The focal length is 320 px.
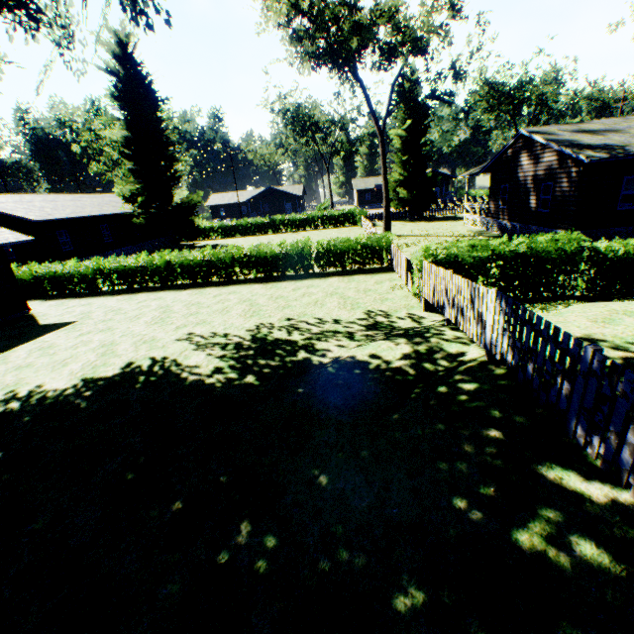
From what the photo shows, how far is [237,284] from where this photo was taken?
17.7 m

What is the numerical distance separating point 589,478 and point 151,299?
17.7 metres

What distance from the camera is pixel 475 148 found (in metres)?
74.3

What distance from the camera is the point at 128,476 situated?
5465 mm

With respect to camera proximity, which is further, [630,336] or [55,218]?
[55,218]

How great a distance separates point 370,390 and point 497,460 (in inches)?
105

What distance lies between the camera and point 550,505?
324 centimetres

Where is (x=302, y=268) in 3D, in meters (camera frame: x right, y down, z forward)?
(-0.82, -2.76, 18.19)

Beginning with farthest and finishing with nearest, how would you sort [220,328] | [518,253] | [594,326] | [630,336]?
[220,328]
[518,253]
[594,326]
[630,336]

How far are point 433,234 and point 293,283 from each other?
1694 centimetres

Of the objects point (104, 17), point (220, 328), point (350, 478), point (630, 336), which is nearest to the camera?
point (350, 478)

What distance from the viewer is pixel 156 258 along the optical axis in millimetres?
19047

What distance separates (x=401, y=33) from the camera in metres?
24.1

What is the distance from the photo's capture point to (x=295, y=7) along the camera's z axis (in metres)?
23.0

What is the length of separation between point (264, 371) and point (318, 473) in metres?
4.18

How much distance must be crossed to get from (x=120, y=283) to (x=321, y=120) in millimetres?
44804

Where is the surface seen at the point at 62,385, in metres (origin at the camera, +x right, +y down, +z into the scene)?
(-7.02, 1.90, 8.76)

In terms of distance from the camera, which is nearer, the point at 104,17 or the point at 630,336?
the point at 630,336

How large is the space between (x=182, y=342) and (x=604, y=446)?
10659mm

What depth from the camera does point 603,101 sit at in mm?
64250

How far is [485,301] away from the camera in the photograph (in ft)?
20.1

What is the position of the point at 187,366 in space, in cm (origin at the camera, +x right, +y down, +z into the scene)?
(-372, 141, 912)

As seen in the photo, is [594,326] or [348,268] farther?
[348,268]
